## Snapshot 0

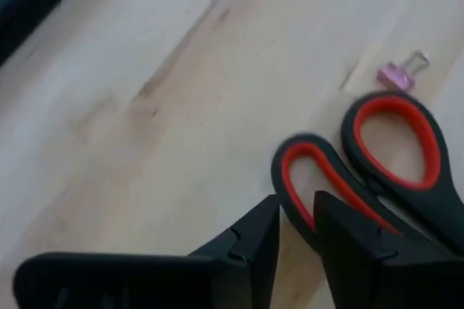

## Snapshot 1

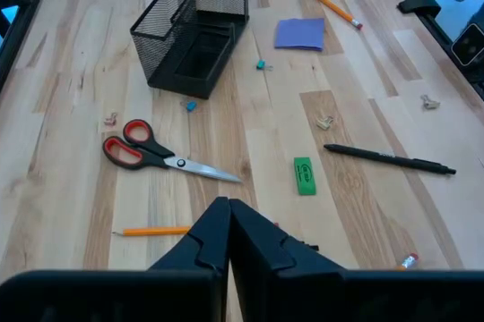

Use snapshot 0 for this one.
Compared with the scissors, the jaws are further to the left in the image.
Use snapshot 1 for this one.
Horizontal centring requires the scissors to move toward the right.
